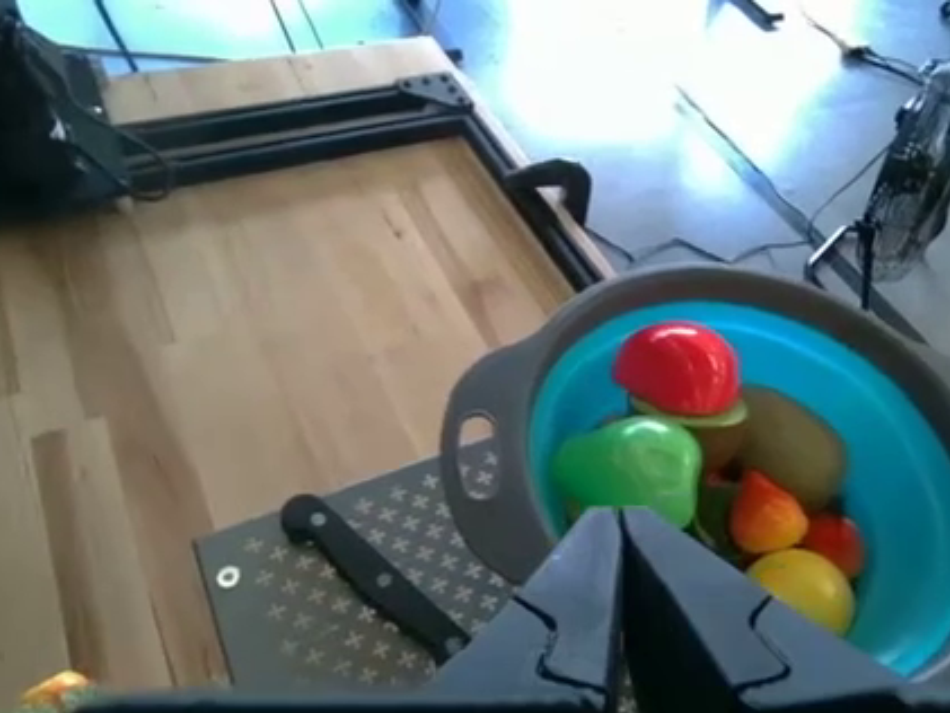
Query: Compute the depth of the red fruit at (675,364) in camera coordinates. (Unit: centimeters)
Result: 30.4 cm
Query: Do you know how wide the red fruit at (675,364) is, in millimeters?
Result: 53 mm
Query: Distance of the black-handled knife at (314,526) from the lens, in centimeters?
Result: 30.7 cm
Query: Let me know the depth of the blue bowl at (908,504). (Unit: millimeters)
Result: 316 mm
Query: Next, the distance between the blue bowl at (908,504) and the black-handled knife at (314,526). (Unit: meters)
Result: 0.255 m
